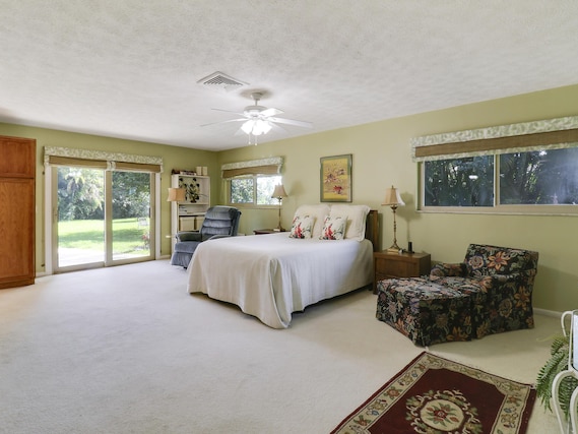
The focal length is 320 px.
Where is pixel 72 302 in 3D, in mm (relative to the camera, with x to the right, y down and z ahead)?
(-2591, 1022, 3741)

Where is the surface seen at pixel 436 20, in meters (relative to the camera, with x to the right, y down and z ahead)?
(0.97, -1.29, 2.10)

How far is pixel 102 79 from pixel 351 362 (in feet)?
11.1

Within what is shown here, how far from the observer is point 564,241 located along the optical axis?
325cm

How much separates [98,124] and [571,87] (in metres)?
5.96

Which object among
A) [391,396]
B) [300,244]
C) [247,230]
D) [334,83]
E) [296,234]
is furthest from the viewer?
[247,230]

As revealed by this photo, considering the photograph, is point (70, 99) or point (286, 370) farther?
point (70, 99)

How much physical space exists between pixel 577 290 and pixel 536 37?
96.6 inches

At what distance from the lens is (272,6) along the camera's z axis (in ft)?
6.33

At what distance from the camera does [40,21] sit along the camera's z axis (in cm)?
206

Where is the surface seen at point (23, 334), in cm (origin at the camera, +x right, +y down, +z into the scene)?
(-238, 106, 279)

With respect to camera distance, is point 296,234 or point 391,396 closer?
point 391,396

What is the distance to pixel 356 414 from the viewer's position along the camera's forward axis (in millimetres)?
1790

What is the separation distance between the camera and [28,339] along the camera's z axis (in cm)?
269

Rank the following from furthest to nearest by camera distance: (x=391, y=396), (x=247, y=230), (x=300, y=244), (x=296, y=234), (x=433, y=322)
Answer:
(x=247, y=230)
(x=296, y=234)
(x=300, y=244)
(x=433, y=322)
(x=391, y=396)

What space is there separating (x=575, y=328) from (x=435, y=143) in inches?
112

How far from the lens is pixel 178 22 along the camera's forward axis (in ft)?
6.85

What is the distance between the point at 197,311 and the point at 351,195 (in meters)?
2.85

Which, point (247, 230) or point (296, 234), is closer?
point (296, 234)

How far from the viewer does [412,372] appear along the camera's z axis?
7.33ft

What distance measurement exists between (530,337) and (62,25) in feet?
14.5

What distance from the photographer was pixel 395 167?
176 inches

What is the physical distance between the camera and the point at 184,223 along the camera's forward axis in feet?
22.0
